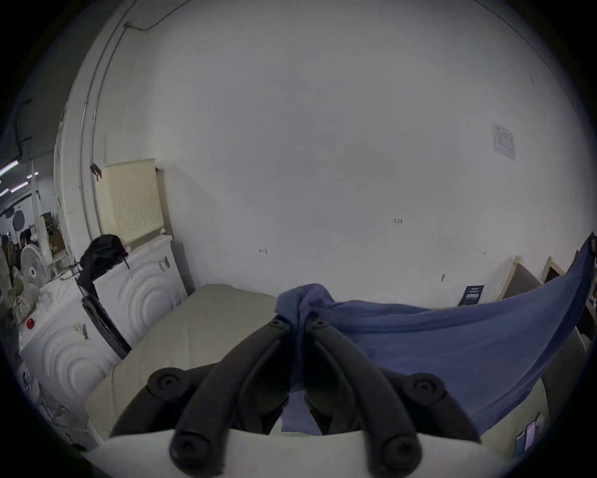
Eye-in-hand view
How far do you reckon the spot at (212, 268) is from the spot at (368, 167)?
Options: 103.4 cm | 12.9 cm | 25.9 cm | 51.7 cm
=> 103.4 cm
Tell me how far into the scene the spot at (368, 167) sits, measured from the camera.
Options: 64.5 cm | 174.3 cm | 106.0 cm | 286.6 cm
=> 64.5 cm
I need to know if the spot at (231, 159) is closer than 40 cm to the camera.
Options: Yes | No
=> No
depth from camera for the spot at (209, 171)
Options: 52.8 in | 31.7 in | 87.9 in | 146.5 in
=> 31.7 in
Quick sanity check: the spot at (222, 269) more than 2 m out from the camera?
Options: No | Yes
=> No
